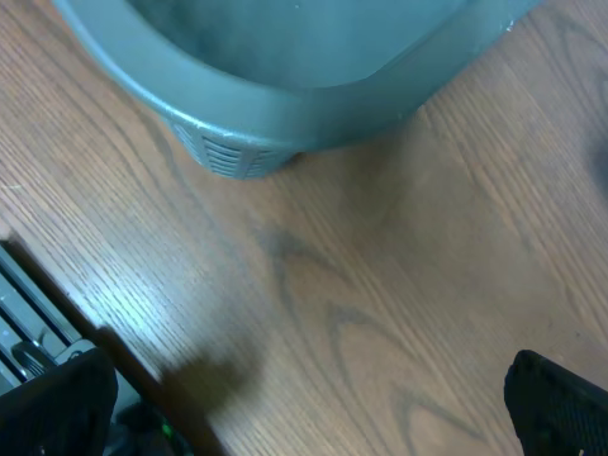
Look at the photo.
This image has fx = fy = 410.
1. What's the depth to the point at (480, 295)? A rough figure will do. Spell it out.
Forty-four centimetres.
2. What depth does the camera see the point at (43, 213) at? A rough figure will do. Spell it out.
Thirty-six centimetres.
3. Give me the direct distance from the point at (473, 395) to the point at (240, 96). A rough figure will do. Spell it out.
Forty-one centimetres.
